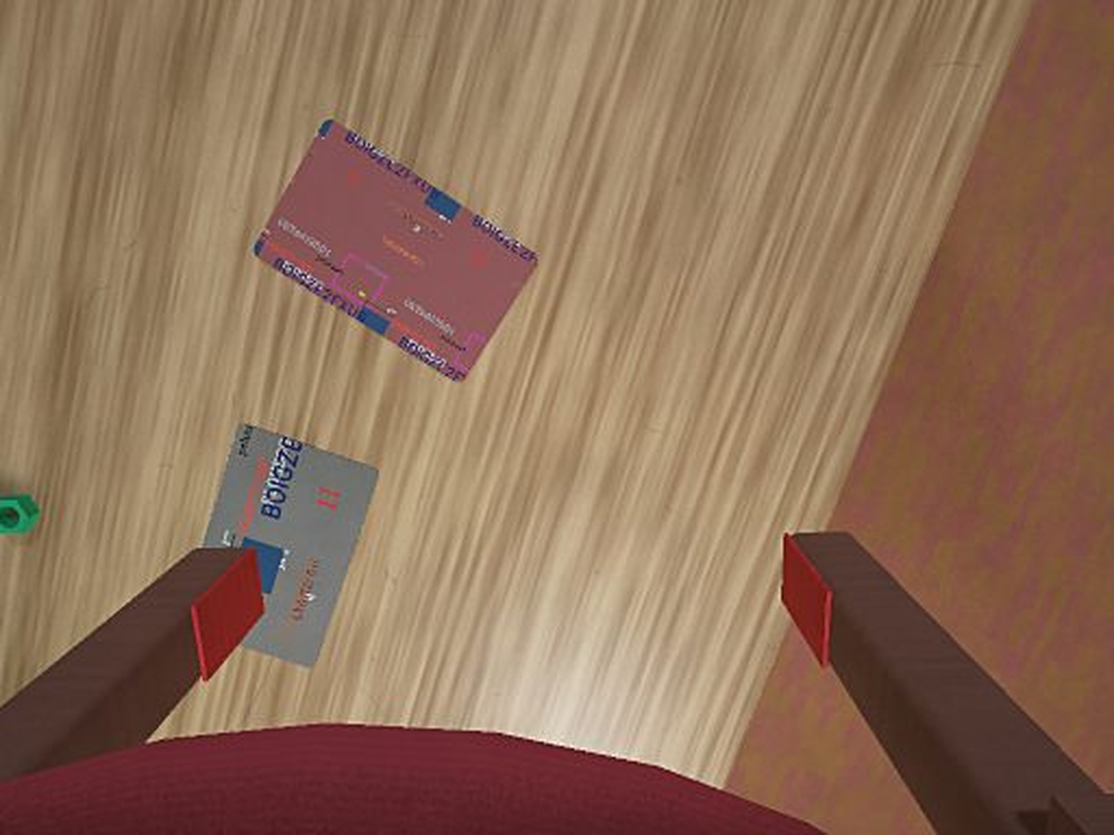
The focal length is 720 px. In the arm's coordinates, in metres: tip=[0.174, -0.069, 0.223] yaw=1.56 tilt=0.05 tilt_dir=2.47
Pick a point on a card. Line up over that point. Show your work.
Card: at (394, 253)
Spot straight below the gripper: (532, 418)
Error right in the image: about -0.046 m
Error up in the image: about 0.061 m
Image right, in the arm's axes = (cos(yaw), sin(yaw)) = (cos(1.56), sin(1.56)) = (0.011, 1.000)
Image up, in the arm's axes = (-sin(yaw), cos(yaw)) = (-1.000, 0.011)
Move = error right * image right + error up * image up = -0.046 * (0.011, 1.000) + 0.061 * (-1.000, 0.011) = (-0.062, -0.045) m
New position = tip + move = (0.174, -0.069) + (-0.062, -0.045) = (0.112, -0.114) m
Distance to move = sqrt((-0.062)^2 + (-0.045)^2) = 0.077 m
Lined up before the move (within 0.02 m)? 0.077 >= 0.02, so no
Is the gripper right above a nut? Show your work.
Nut: at (25, 514)
Spot straight below the gripper: (532, 418)
Error right in the image: about -0.186 m
Error up in the image: about -0.027 m
Image right, in the arm's axes = (cos(yaw), sin(yaw)) = (cos(1.56), sin(1.56)) = (0.011, 1.000)
Image up, in the arm's axes = (-sin(yaw), cos(yaw)) = (-1.000, 0.011)
Move = error right * image right + error up * image up = -0.186 * (0.011, 1.000) + (-0.027) * (-1.000, 0.011) = (0.025, -0.186) m
New position = tip + move = (0.174, -0.069) + (0.025, -0.186) = (0.199, -0.255) m
Distance to move = sqrt(0.025^2 + (-0.186)^2) = 0.188 m
Lined up (within 0.02 m)? 0.188 >= 0.02, so no
